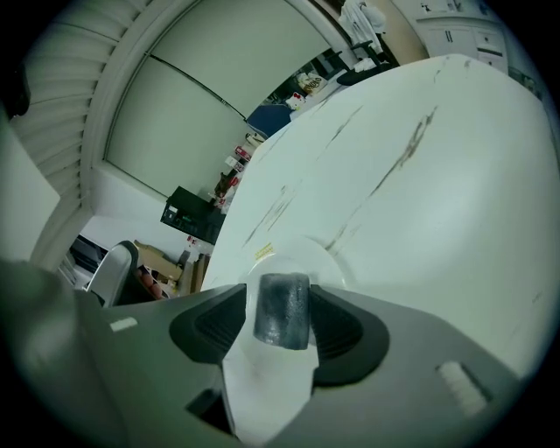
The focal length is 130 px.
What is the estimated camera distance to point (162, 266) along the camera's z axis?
273.6cm

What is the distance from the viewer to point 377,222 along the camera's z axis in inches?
4.05

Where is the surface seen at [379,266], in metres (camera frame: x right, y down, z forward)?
(0.082, 0.035, 0.088)

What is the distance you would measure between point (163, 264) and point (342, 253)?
4.123 metres

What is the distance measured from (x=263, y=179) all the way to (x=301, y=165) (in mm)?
114

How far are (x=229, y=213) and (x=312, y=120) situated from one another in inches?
13.37

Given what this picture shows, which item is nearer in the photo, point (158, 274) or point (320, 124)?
point (320, 124)

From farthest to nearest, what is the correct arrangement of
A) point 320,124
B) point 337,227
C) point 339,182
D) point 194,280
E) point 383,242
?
point 194,280, point 320,124, point 339,182, point 337,227, point 383,242

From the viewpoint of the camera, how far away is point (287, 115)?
3.512 feet

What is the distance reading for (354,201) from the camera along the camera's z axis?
0.418 ft

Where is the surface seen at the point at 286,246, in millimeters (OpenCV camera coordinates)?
(11, 29, 161)

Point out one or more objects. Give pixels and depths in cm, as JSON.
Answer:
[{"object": "white plate", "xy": [327, 255], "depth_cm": 12.0}]

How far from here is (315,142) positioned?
0.745ft

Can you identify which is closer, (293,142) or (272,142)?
(293,142)

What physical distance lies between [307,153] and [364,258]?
0.679 feet

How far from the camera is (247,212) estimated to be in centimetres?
29.5

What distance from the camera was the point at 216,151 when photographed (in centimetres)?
181.1

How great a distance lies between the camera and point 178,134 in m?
1.461
